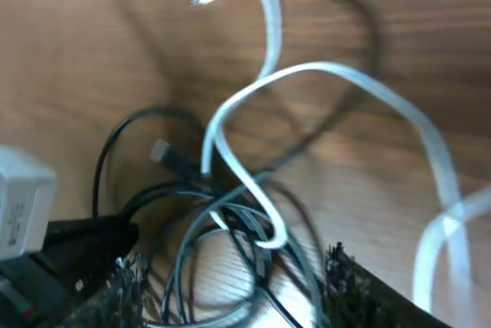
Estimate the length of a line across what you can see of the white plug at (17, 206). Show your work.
Real size ≈ 4.9 cm
Endpoints: (2, 145), (30, 252)
Apparent size = √((30 − 2)² + (252 − 145)²) = 111 px
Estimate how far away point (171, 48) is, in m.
0.247
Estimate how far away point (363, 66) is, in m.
0.183
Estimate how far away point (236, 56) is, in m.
0.221
